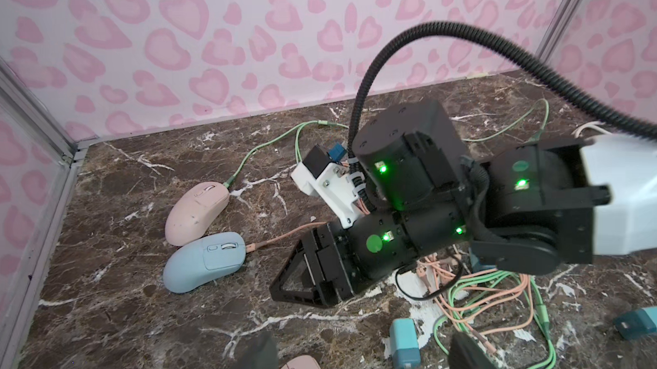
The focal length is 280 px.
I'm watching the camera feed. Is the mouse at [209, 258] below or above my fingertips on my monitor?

In the image, the mouse at [209, 258] is above the fingertips.

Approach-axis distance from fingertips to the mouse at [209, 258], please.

Around 23.7 centimeters to go.

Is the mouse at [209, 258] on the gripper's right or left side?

Should be left.

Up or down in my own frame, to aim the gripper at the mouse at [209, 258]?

It's down in the gripper's frame.

